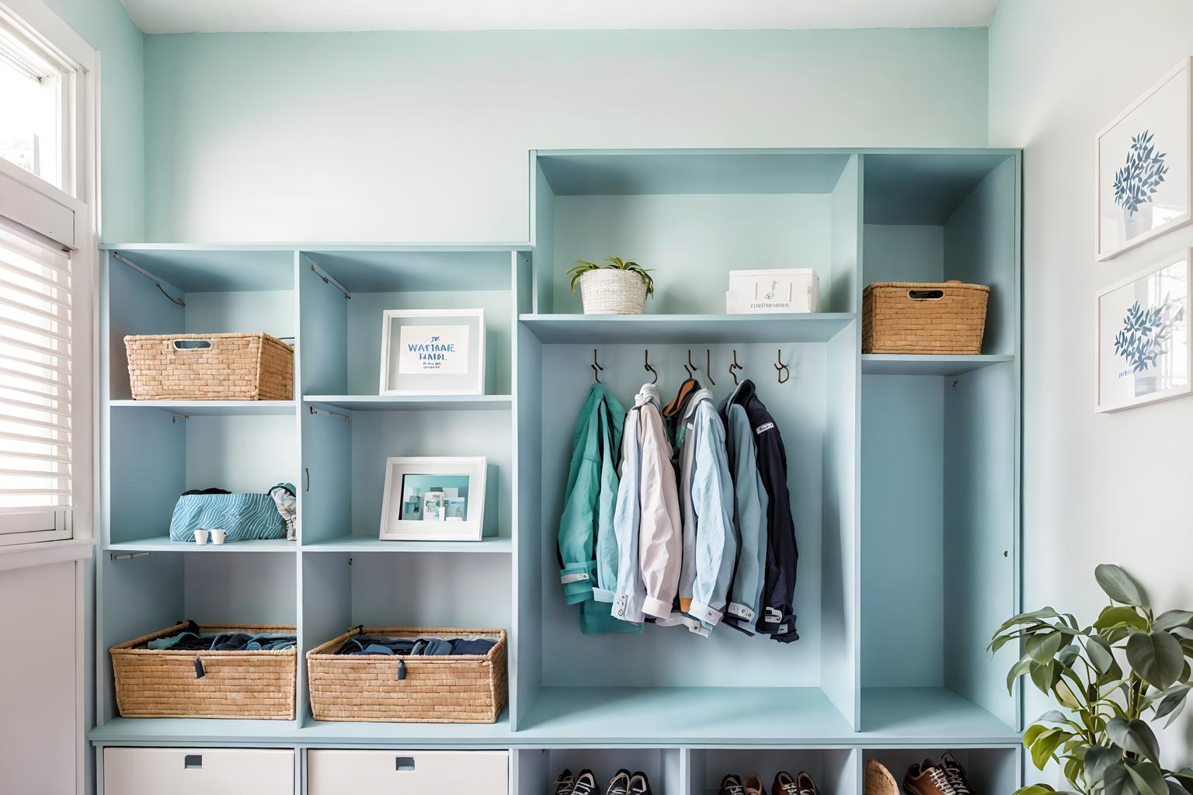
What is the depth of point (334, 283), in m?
2.666
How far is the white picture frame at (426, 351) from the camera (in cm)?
265.4
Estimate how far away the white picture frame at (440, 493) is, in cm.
267.0
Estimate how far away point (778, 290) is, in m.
2.482
